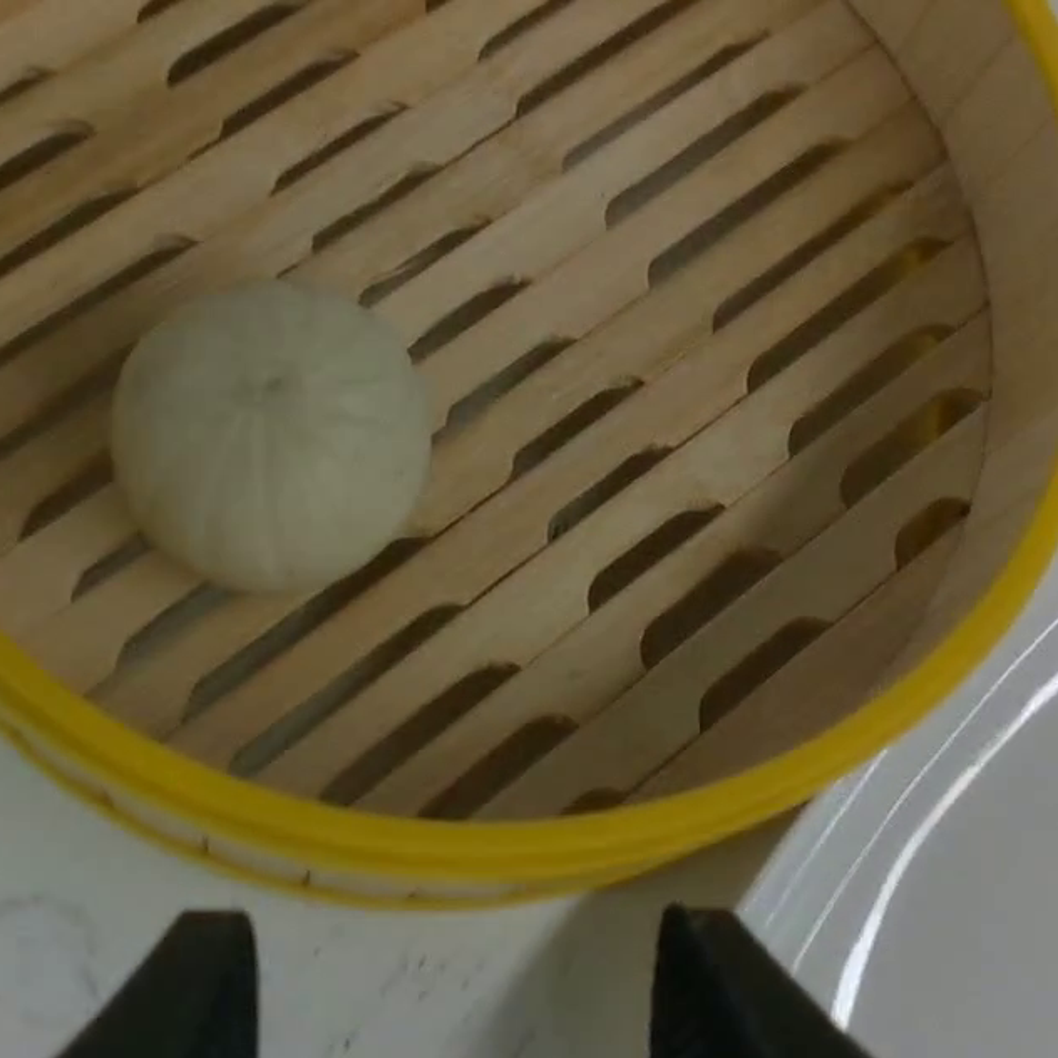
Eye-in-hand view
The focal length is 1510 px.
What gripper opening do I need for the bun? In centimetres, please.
5.3 centimeters
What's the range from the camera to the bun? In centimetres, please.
23.7 centimeters
